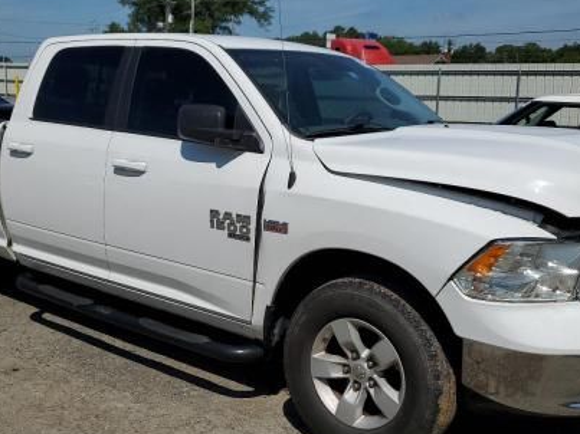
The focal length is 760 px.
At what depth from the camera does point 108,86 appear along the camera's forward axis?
15.1 feet

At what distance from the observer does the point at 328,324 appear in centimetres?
350

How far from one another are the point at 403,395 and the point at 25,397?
84.5 inches

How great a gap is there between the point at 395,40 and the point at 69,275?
154ft

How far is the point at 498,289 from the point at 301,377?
3.60ft

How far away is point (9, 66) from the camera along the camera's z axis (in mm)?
39172

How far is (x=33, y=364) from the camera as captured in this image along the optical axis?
4659 mm

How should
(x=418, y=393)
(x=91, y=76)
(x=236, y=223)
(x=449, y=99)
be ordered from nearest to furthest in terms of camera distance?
(x=418, y=393) → (x=236, y=223) → (x=91, y=76) → (x=449, y=99)

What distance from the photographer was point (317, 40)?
583cm

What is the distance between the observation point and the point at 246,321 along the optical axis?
153 inches

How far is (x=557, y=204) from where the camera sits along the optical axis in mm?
3025

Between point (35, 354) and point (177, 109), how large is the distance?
1.86m

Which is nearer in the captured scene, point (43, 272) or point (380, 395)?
point (380, 395)

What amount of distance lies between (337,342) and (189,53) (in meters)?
1.84

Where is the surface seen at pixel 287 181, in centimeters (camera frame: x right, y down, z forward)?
(-1, -17, 361)

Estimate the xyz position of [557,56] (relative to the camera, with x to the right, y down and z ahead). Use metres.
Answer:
(8.02, -4.81, 22.92)

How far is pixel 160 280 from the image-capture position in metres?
4.23

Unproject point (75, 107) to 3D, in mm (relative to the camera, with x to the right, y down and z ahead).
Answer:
(-1339, -688, 4771)

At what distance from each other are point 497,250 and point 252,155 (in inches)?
52.7

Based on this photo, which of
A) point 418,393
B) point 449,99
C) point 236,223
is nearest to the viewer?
point 418,393

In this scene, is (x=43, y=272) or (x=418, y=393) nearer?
(x=418, y=393)

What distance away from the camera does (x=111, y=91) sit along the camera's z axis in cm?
457

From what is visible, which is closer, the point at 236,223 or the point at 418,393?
the point at 418,393
